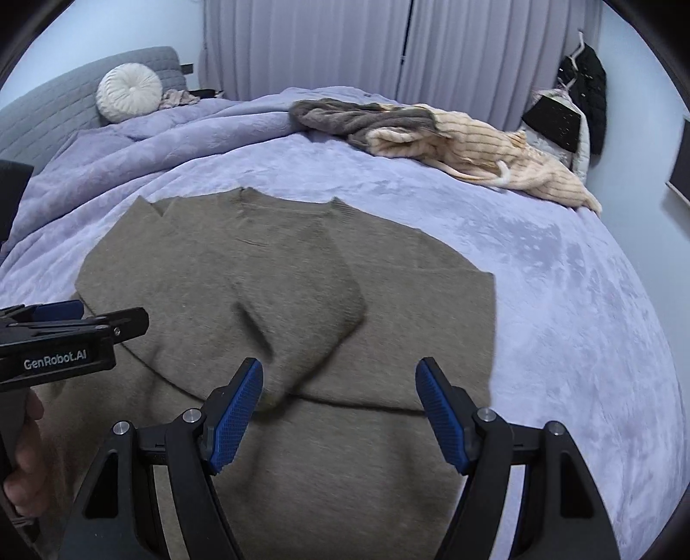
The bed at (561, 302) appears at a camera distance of 25.0 centimetres.
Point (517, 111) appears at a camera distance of 114.7 centimetres.
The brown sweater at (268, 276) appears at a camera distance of 17.5 centimetres.
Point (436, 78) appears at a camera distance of 116.9 centimetres.
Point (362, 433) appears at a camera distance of 14.9 centimetres.
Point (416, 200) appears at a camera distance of 34.2 centimetres.
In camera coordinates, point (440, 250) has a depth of 27.6 centimetres.
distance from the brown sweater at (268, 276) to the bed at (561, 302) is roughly 34.2 centimetres
